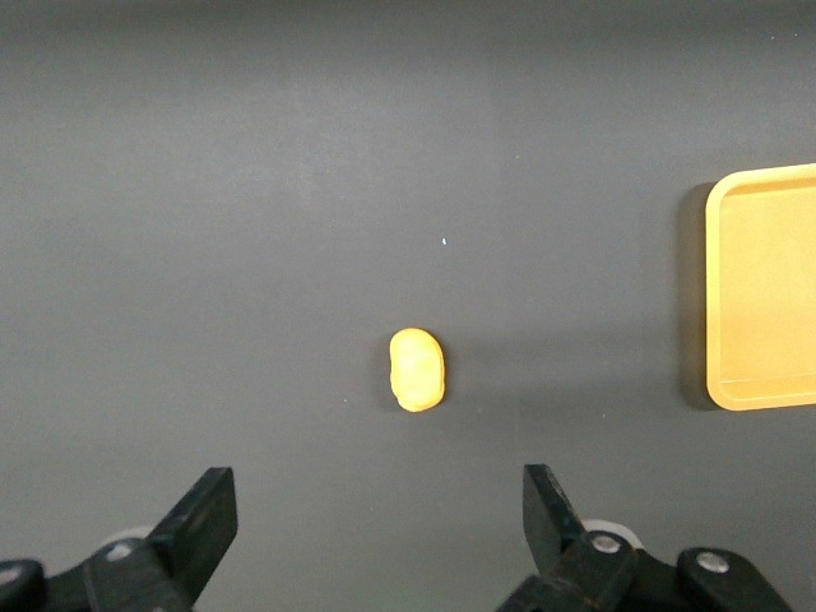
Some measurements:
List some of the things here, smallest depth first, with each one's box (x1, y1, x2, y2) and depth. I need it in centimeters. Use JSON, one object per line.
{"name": "yellow plastic tray", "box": [706, 164, 816, 411], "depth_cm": 54.0}
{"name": "yellow oval object", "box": [390, 328, 445, 412], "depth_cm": 54.4}

